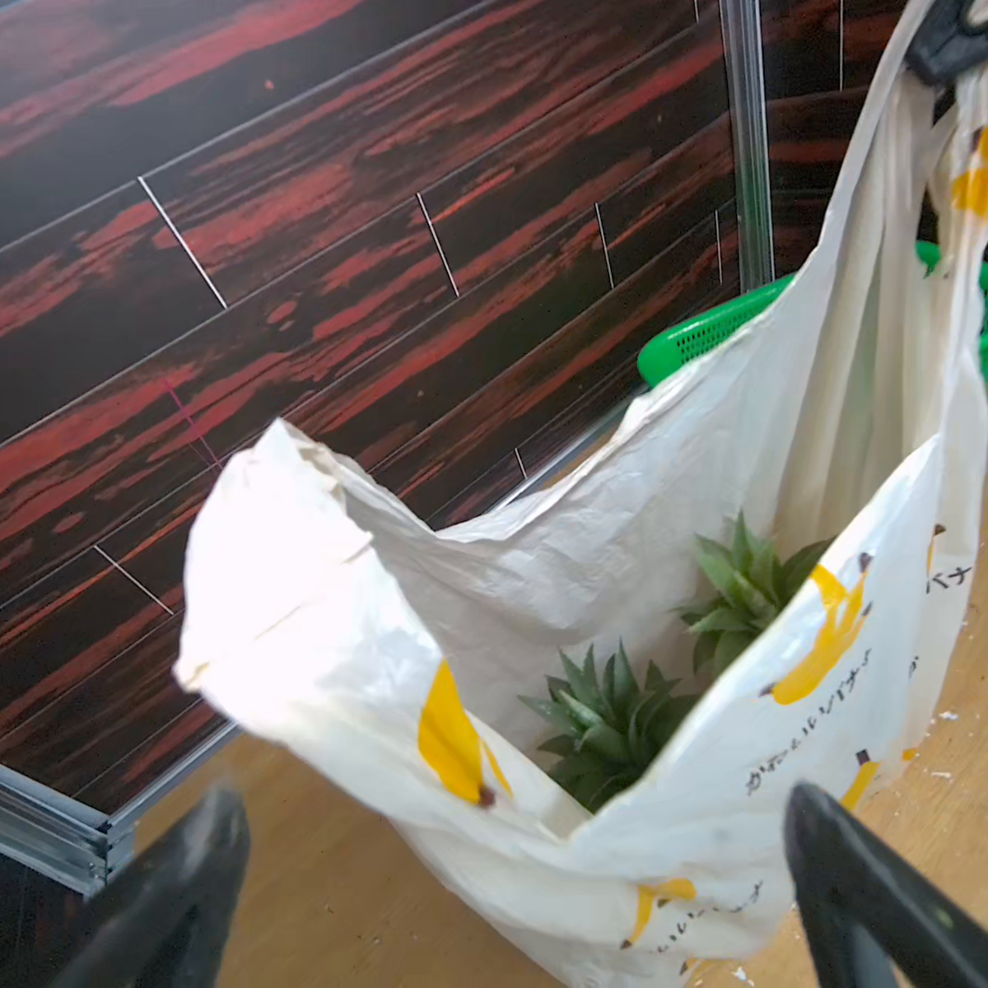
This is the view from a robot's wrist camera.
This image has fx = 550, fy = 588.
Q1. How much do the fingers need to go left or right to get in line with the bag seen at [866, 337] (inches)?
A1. right 5.9

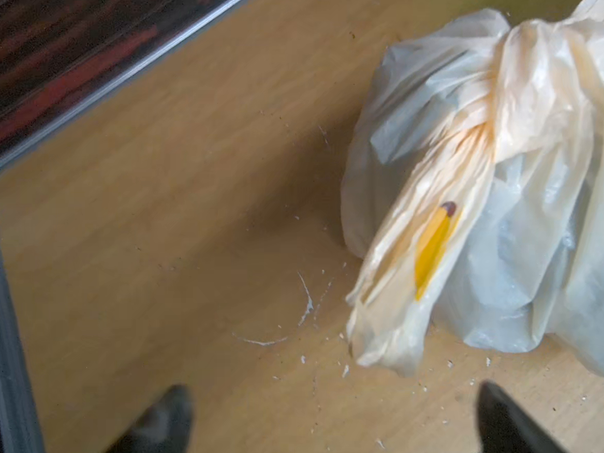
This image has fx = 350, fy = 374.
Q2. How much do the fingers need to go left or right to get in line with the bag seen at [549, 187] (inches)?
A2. right 3.5

